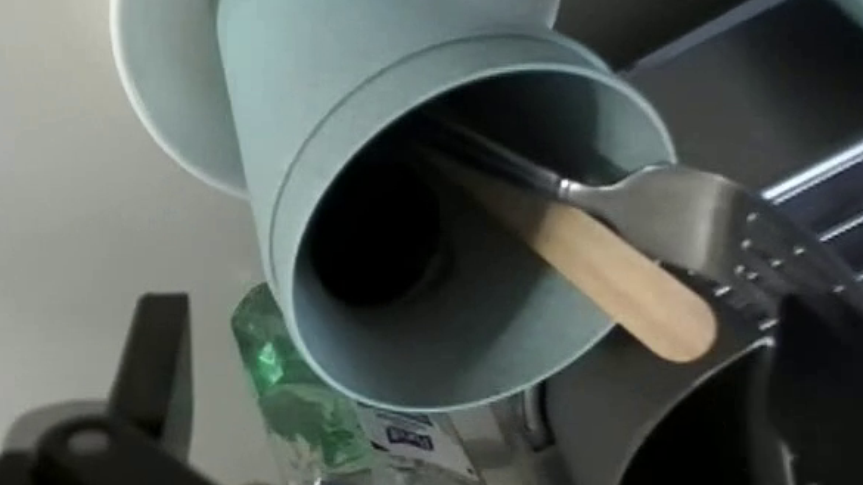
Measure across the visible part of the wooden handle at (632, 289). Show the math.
Physical size ~ 5.8 cm
Endpoints: (494, 178), (708, 350)
Size in the image = sqrt((708 - 494)**2 + (350 - 178)**2) = 275 px
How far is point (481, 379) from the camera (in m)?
0.237
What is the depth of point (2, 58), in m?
0.330
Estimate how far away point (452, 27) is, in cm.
21.2
